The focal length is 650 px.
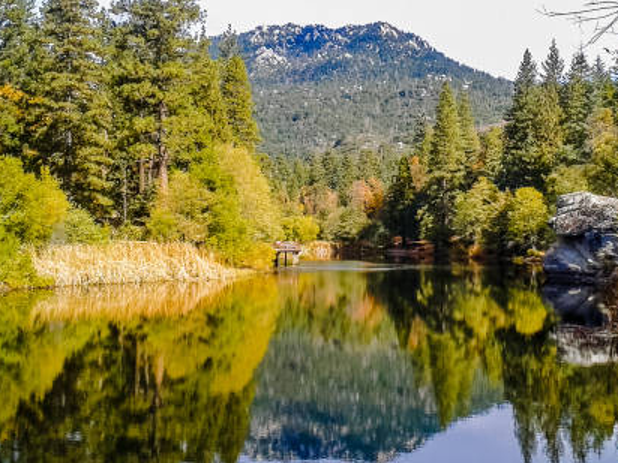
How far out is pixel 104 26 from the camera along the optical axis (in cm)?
4421

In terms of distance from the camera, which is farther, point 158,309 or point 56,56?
point 56,56

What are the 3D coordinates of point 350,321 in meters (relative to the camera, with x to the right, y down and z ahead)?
(1.26, 2.70, 19.62)

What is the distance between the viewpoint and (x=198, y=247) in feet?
110

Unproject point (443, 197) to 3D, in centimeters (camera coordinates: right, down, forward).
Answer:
(1355, -348, 6452)

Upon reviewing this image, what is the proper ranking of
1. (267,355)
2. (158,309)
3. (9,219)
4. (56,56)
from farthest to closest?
(56,56) > (9,219) > (158,309) > (267,355)

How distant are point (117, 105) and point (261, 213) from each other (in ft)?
33.3

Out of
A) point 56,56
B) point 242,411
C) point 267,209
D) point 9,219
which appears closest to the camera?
point 242,411

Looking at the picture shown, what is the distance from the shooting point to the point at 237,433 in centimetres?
864

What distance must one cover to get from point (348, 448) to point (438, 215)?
58493 millimetres

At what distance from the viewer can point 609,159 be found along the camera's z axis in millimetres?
38803

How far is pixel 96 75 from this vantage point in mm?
34753

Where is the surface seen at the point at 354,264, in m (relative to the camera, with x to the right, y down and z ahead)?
(3.64, 2.59, 51.10)

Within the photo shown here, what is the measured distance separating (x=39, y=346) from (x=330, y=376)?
19.6 feet

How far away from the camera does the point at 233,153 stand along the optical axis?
128ft

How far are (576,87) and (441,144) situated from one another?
547 inches

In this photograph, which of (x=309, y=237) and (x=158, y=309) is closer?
(x=158, y=309)

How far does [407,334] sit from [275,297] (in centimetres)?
921

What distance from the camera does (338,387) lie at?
11.6 meters

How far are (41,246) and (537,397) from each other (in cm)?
2281

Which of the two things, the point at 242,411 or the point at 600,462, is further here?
the point at 242,411

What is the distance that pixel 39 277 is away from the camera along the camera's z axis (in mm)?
26085

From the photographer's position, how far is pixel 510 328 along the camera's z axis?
56.1 feet
